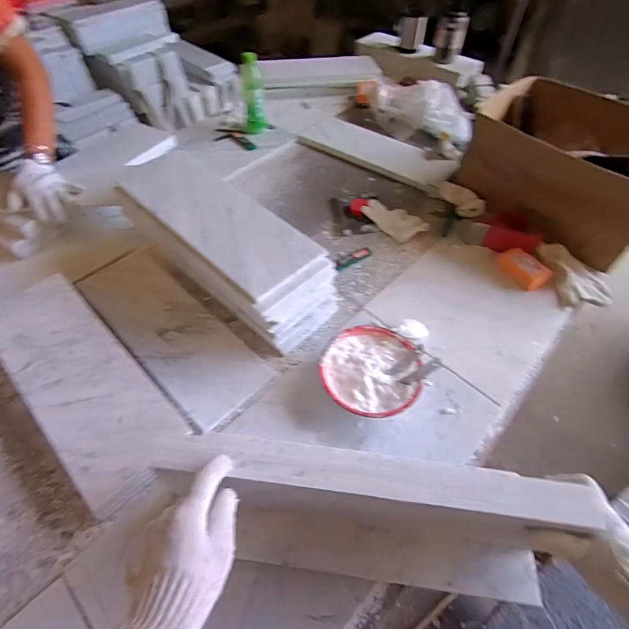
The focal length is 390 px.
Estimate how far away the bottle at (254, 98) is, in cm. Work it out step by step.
Edge pixels: (251, 52), (257, 134)
Real size ≈ 24.4 cm
Size in the image = √((257 − 251)² + (134 − 52)²) = 82 px
Distance from the camera = focal length × real size ÷ size in the image = 390 × 24.4 ÷ 82 = 116.0 cm
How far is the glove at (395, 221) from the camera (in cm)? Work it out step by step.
Edge pixels: (368, 199), (419, 233)
Real size ≈ 14.6 cm
Size in the image = √((419 − 368)² + (233 − 199)²) = 61 px
Distance from the camera = focal length × real size ÷ size in the image = 390 × 14.6 ÷ 61 = 93.3 cm
